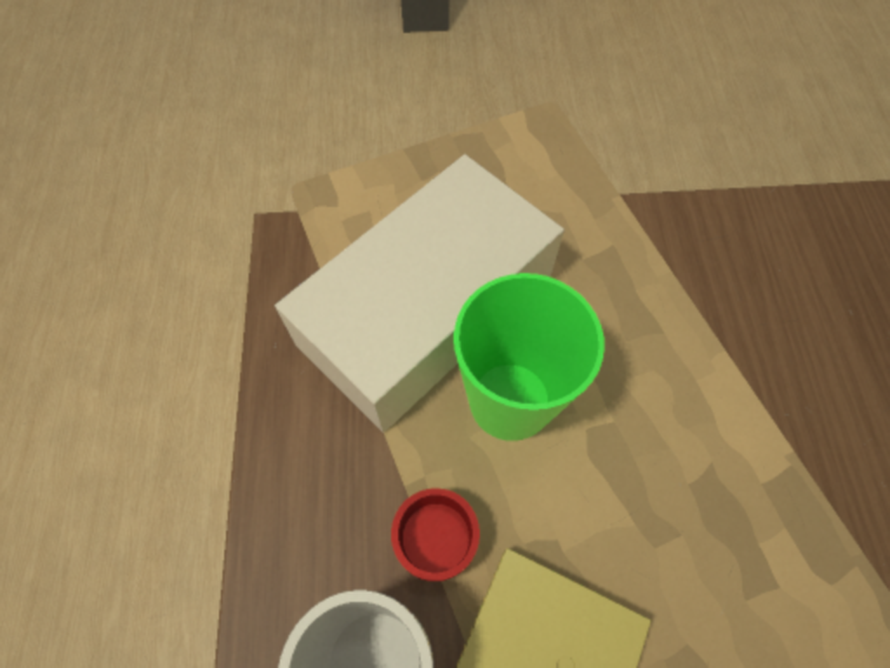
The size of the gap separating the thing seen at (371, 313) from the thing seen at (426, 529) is 5.2cm.
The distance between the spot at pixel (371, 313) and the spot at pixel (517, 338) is 9.8cm.
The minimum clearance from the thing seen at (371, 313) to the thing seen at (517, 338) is 1.0cm.
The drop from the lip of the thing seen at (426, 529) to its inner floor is 2.5cm.
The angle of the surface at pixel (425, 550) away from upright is 90 deg.
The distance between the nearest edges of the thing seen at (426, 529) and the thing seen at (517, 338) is 4.7cm.
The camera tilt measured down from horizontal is 64 deg.
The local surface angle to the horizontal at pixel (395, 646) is 0 deg.
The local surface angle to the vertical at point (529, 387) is 89 deg.
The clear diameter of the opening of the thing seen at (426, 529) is 4.4cm.
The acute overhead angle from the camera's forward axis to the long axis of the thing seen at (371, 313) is 45 deg.
